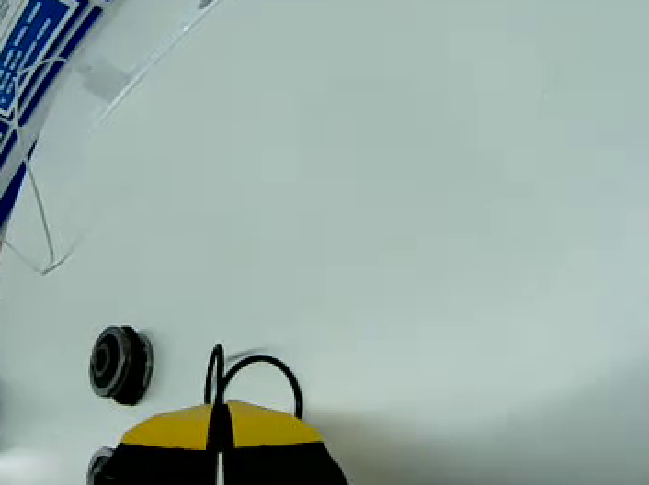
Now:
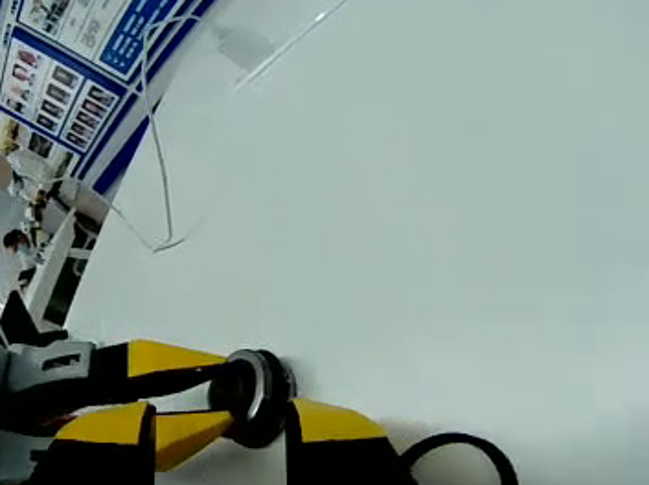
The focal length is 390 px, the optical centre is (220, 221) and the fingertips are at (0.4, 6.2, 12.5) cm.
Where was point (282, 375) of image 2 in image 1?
[139, 345]
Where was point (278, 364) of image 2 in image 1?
[136, 337]
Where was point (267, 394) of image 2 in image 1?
[127, 360]
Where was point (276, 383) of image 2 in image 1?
[132, 352]
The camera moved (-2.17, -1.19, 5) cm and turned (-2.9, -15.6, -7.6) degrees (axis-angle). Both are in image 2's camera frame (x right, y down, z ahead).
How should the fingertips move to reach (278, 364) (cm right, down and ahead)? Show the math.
Match in image 1: (136, 337)
Lens distortion: small
With the camera's turn undone = (136, 337) rotated by (2.9, 15.6, 7.6) degrees = (231, 308)
Parallax in y = 308 - 364 = -56 px
Pixels from centre = 308 - 221 = 87 px
Depth = (focal length × move down - pixels from centre × move ahead) / parallax = (390 × (-1.19) - 87 × 5) / (-56) = (-464.1 - 435) / (-56) = -899.1 / (-56) = 16.1 cm
Right of the camera ≈ 2.5 cm
Down from the camera ≈ 6.3 cm
Offset = (right, down, depth) - fingertips = (2.5, 6.3, 16.1) - (0.4, 6.2, 12.5) = (2.1, 0.1, 3.6) cm
Between the fingers? no
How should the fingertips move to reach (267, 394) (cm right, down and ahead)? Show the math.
Match in image 1: (127, 360)
Lens distortion: noticeable, but triangulation still works here
With the camera's turn undone = (127, 360) rotated by (2.9, 15.6, 7.6) degrees = (220, 328)
Parallax in y = 328 - 394 = -66 px
Pixels from centre = 328 - 221 = 107 px
Depth = (focal length × move down - pixels from centre × move ahead) / parallax = (390 × (-1.19) - 107 × 5) / (-66) = (-464.1 - 535) / (-66) = -999.1 / (-66) = 15.1 cm
Right of the camera ≈ 2.0 cm
Down from the camera ≈ 7.2 cm
Offset = (right, down, depth) - fingertips = (2.0, 7.2, 15.1) - (0.4, 6.2, 12.5) = (1.6, 1.0, 2.6) cm
Between the fingers? no
